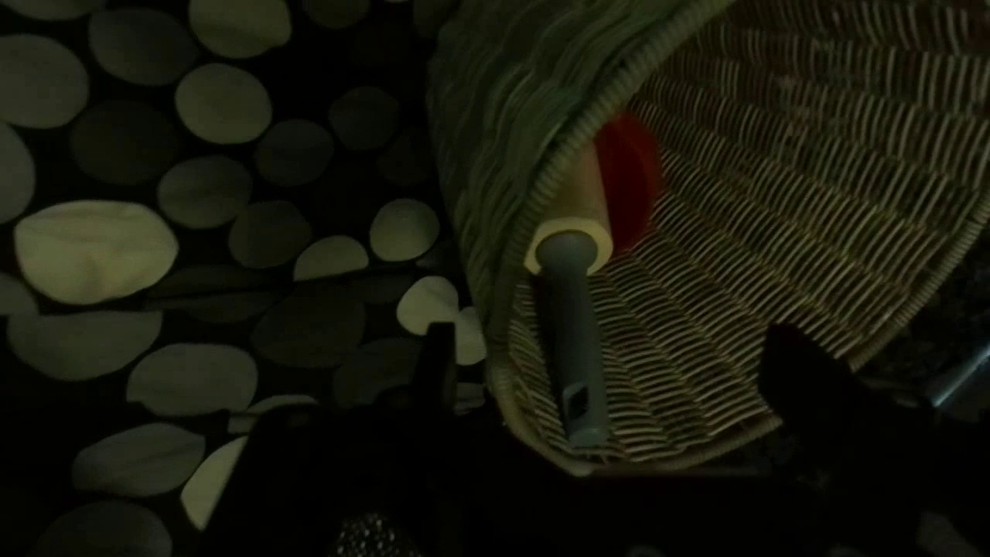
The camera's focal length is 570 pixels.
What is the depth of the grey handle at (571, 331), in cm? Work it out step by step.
True size ≈ 12.8 cm
Edge pixels: (565, 232), (580, 446)
Apparent size = sqrt((580 - 565)^2 + (446 - 232)^2) = 215 px
Depth = focal length * true size / apparent size = 570 * 12.8 / 215 = 33.9 cm
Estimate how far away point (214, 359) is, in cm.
42.2
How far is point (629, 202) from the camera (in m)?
0.39
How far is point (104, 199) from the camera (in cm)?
34.8
